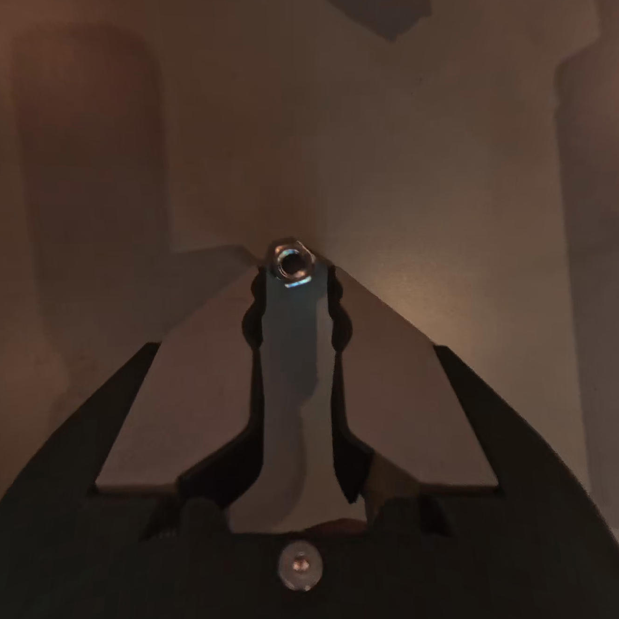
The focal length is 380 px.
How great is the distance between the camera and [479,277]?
0.163 m

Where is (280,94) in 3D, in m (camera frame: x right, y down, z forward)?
(-0.011, -0.081, 0.142)

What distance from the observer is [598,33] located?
0.147 metres

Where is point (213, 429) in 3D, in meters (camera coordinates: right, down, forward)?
(-0.019, 0.023, 0.072)

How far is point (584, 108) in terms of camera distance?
0.501ft

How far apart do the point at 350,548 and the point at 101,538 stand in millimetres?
36

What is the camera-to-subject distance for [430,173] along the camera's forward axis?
15.3cm

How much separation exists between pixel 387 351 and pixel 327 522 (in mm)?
126

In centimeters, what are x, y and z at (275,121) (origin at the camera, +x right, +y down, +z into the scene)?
(-1.3, -7.2, 14.4)

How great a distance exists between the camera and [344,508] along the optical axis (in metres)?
0.180

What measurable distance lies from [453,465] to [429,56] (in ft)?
0.481

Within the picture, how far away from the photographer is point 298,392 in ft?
0.547

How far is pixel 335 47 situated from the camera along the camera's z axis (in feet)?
0.460

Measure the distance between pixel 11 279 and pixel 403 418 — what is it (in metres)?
0.158

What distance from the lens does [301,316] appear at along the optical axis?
6.29 inches

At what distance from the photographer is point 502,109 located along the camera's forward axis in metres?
0.150
